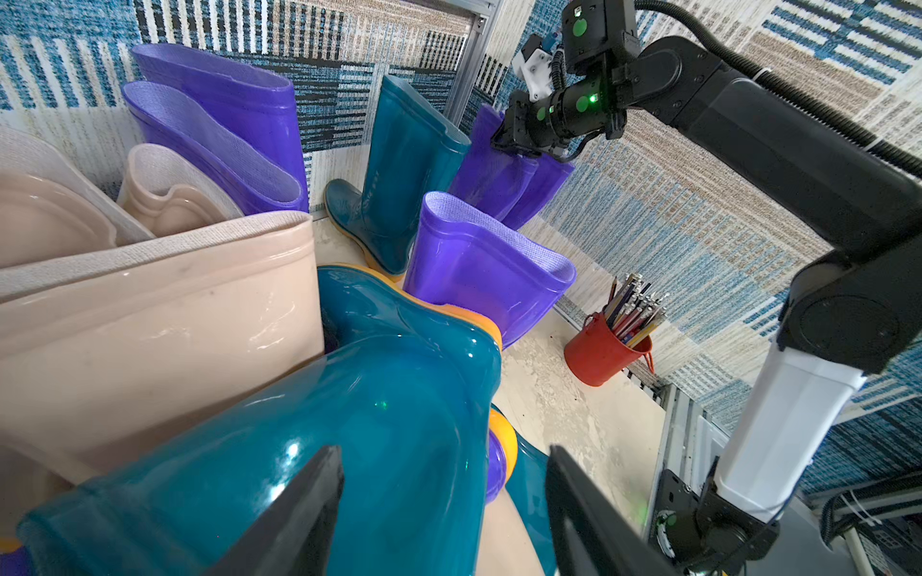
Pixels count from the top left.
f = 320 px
What advance is still needed to bring the fingertips level with the dark teal boot @ [392, 399]?
[1] 8.4 centimetres
[2] 4.5 centimetres
Answer: [1] 8.4 centimetres
Should the TCP slide left or right to align with the dark teal boot @ [392, 399]?
[1] right
[2] left
Answer: [2] left
